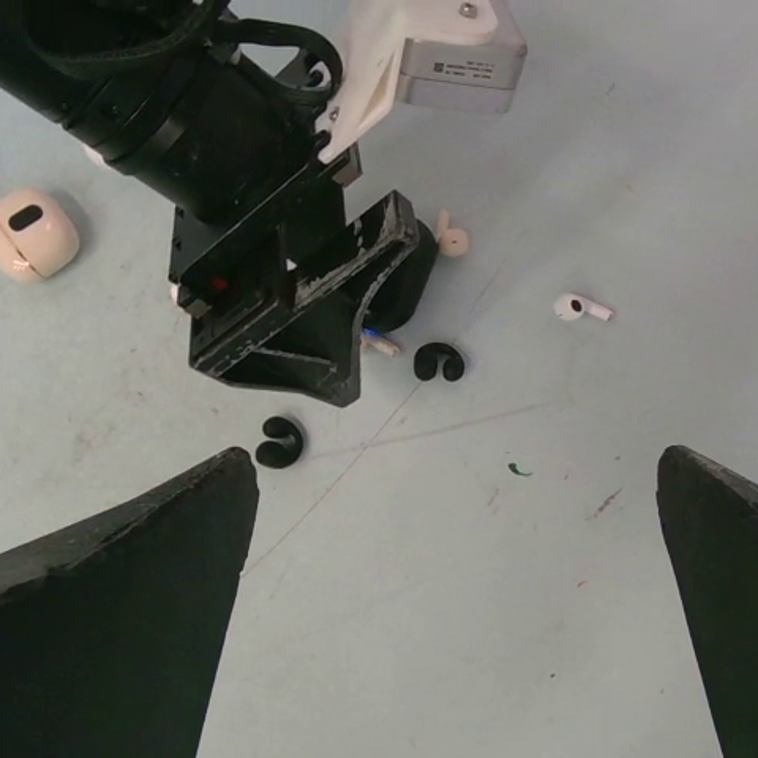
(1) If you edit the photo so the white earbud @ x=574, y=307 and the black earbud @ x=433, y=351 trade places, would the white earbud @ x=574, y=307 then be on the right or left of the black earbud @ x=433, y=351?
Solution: left
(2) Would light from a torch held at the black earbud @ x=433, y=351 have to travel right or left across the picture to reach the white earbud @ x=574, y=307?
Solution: right
